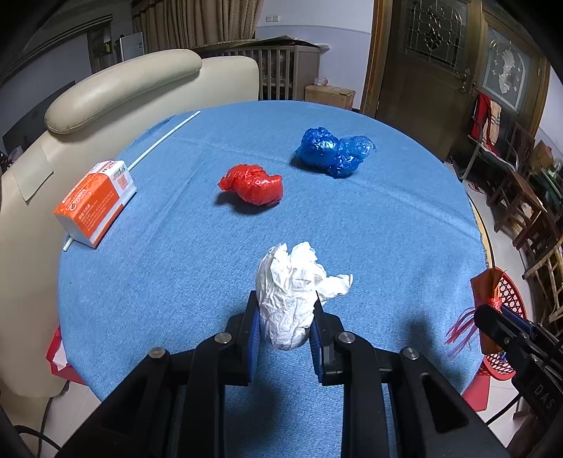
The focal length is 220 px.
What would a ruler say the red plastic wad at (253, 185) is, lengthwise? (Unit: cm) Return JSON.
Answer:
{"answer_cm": 8}
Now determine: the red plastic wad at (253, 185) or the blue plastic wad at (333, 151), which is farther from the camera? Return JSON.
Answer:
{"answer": "blue plastic wad"}
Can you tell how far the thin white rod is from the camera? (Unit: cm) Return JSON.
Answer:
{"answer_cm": 45}
